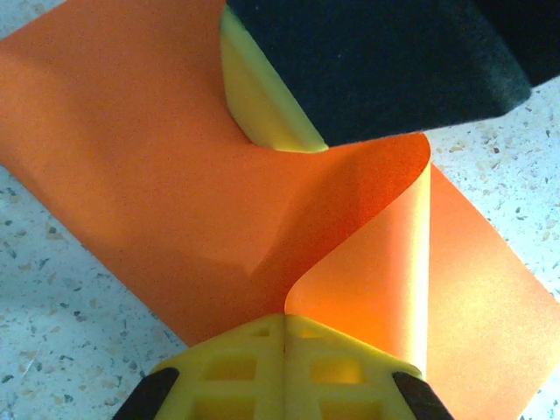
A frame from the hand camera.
The paper @ x=132, y=157 from the point at x=199, y=55, distance? Use inches. 1.5 in
The point at x=242, y=67 from the point at x=14, y=22, distance? Use inches. 3.1 in
The point at x=213, y=279 from the point at x=299, y=199, distance? Use inches. 1.4 in
The point at x=500, y=267 from the point at x=460, y=408, distance? Use inches. 1.9 in
What depth would a depth sensor at the camera report for the paper @ x=132, y=157? Use inches. 4.0 in
How far away does the point at x=460, y=408 sit from the point where this was shot? Use inches. 4.3 in
Depth of the point at x=500, y=267 from the viewer? Use inches. 4.6 in
How much more distant than the point at x=242, y=67 is the point at x=14, y=22? Use inches. 1.0 in
